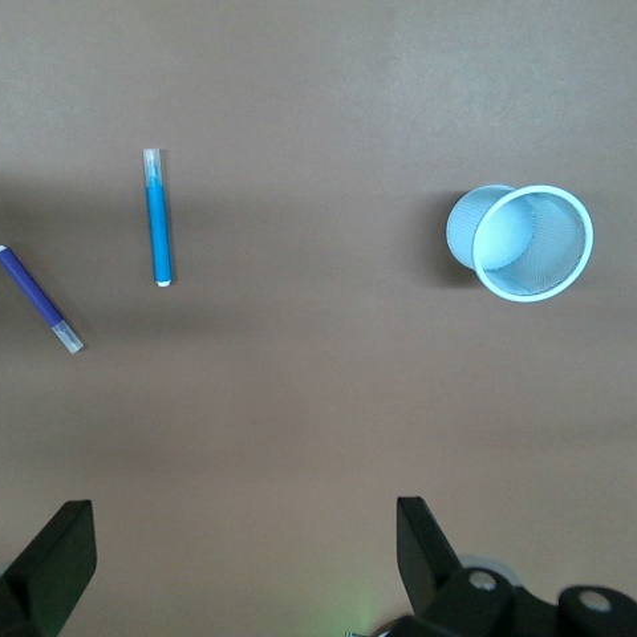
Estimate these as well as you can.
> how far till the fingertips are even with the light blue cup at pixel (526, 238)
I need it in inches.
~12.8 in
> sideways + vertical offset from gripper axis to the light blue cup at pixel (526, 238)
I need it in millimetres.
243 mm right / 100 mm up
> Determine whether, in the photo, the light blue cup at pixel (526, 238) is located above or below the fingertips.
above
